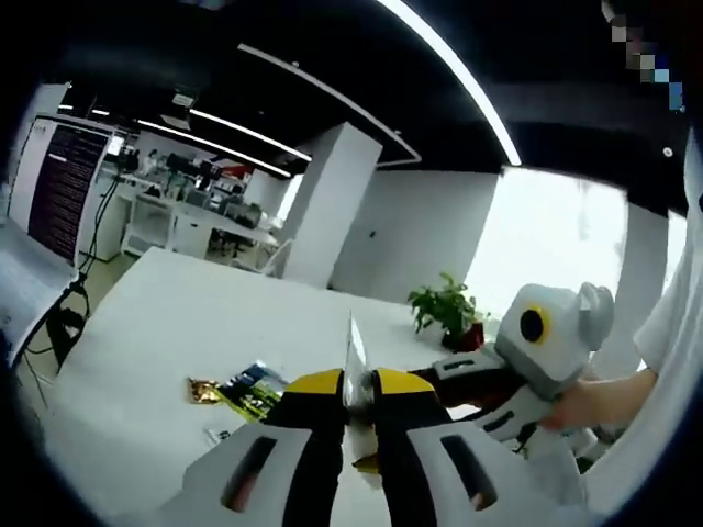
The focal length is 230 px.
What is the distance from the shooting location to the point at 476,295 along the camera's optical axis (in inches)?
93.61

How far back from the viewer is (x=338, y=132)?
9.166 feet

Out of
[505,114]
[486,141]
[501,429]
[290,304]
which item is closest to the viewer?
[501,429]

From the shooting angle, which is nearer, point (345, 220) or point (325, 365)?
point (325, 365)

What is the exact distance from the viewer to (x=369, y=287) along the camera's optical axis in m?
3.555

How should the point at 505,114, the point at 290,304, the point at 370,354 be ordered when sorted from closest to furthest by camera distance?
the point at 370,354 < the point at 290,304 < the point at 505,114

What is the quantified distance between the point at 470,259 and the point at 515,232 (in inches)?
25.43

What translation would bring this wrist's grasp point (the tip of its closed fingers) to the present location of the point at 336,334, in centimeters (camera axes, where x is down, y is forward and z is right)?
(20.7, 68.9, -6.7)

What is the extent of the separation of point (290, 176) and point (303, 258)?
138.09 inches

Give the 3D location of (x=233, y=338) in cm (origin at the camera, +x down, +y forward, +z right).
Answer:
(19.3, 51.1, -31.2)

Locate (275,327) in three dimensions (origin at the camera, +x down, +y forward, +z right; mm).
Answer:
(200, 671, -250)

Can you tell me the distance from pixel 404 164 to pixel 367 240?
57.73 inches

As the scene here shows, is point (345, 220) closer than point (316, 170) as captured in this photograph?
No

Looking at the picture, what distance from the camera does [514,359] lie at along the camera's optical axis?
5.15 inches

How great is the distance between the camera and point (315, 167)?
2994 millimetres

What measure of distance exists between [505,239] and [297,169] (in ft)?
16.211

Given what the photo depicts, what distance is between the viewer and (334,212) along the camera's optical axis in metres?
3.092

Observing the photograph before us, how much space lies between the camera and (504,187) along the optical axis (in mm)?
2324

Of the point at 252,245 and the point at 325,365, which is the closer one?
the point at 325,365

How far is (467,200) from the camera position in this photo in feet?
8.829

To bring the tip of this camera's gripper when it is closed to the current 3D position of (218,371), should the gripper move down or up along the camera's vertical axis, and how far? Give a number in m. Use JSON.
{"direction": "down", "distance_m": 0.169}

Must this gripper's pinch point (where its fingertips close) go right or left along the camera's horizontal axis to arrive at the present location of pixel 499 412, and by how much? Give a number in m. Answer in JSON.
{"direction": "right", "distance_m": 0.094}

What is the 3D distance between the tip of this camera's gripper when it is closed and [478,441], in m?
0.088

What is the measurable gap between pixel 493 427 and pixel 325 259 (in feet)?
10.521

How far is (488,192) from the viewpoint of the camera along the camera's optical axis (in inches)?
97.94

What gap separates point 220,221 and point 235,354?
2552 millimetres

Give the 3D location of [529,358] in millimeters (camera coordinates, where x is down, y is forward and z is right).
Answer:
(64, 113, 116)
